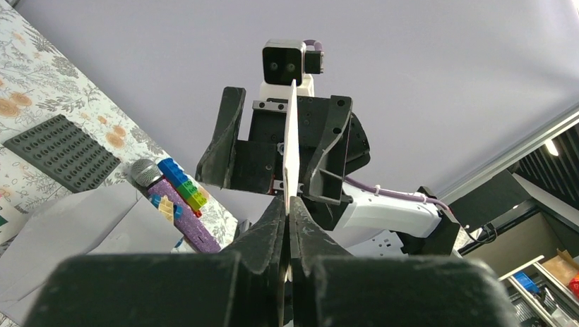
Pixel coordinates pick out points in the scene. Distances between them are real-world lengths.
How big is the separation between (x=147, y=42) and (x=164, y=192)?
0.361m

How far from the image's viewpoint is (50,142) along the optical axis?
0.479 metres

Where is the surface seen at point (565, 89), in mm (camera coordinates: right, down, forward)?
(701, -187, 758)

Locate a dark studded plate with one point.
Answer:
(62, 151)

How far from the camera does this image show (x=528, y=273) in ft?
11.808

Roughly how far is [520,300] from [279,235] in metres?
4.709

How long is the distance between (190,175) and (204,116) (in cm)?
16.4

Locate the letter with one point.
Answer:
(291, 143)

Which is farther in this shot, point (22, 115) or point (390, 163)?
point (390, 163)

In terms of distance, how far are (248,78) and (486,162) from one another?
0.674 meters

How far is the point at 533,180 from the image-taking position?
12.547 feet

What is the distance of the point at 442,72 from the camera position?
2.413ft

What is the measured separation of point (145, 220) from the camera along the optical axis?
474 mm

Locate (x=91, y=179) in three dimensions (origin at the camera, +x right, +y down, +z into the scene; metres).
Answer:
(-0.325, 0.026, 0.496)

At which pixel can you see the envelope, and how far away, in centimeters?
(75, 225), 39.9 centimeters

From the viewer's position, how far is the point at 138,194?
491 millimetres

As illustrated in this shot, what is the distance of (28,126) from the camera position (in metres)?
0.475

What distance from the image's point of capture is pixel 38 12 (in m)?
0.658

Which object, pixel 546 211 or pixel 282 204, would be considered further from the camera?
pixel 546 211

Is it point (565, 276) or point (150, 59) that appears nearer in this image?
point (150, 59)
